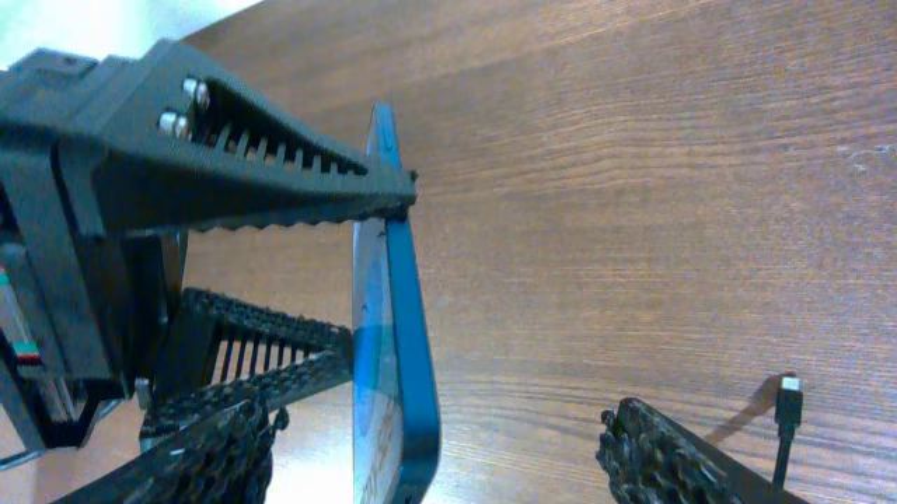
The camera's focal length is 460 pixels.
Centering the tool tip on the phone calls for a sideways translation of 1.0 cm left.
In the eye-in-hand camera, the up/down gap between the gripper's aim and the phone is 0.5 cm up.
